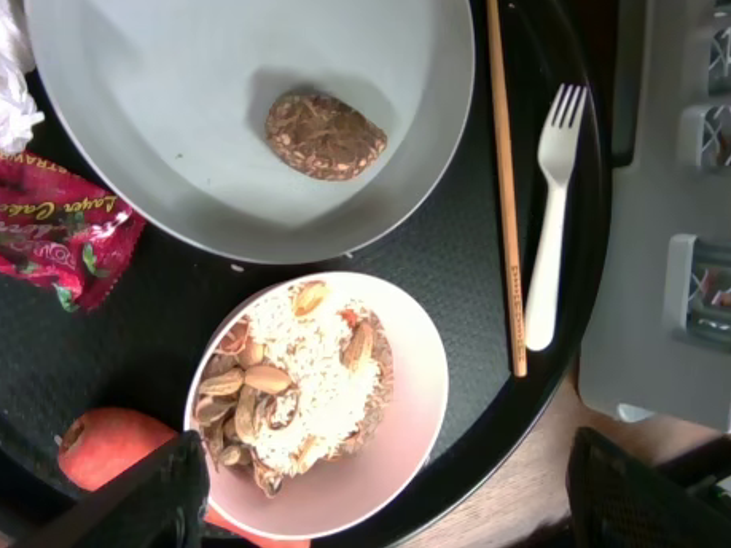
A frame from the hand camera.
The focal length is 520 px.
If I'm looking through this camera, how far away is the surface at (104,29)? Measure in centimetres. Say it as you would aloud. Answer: Twenty centimetres.
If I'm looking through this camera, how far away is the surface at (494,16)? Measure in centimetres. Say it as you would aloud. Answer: Twenty-seven centimetres.
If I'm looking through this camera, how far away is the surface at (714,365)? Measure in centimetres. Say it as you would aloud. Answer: Twenty-seven centimetres.
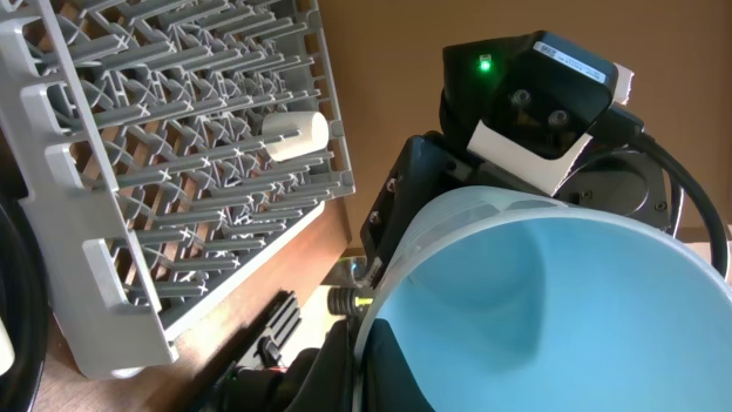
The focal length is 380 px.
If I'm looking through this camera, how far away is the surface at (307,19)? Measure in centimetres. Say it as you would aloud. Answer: Sixty-four centimetres.
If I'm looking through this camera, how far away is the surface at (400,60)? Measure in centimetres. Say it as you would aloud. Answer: Sixty-eight centimetres.
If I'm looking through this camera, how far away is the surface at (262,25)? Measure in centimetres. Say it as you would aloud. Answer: Fifty-eight centimetres.
